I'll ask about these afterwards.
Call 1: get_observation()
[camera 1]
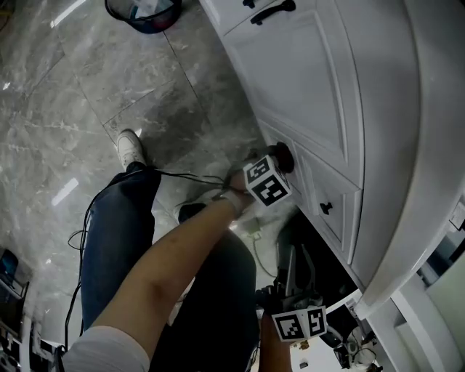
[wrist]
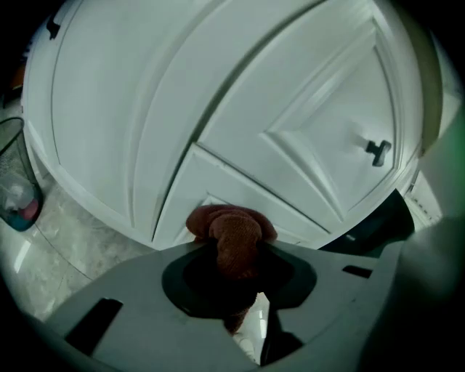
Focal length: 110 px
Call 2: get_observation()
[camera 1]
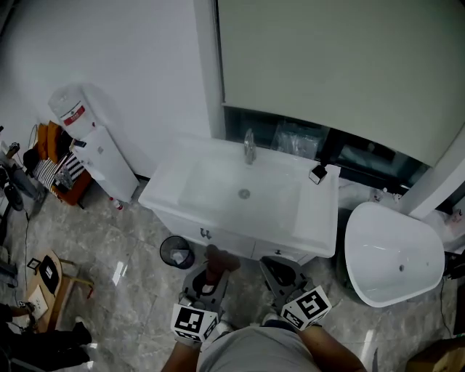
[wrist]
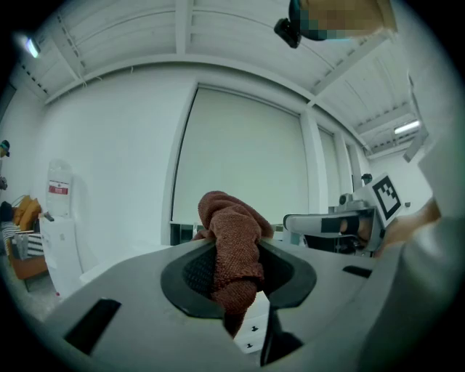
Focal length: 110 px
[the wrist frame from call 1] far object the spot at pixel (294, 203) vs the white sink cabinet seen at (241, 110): the spot at pixel (294, 203)
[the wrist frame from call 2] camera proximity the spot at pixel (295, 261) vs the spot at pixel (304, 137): the spot at pixel (295, 261)
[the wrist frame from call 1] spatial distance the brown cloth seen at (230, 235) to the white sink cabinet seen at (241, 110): 8.1 cm
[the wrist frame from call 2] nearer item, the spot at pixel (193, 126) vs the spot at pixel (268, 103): the spot at pixel (193, 126)
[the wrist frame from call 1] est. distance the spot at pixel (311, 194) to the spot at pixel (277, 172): 5.1 cm
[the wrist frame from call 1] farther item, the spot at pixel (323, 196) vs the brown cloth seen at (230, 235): the spot at pixel (323, 196)
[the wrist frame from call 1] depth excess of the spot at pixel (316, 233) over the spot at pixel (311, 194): 6.0 cm
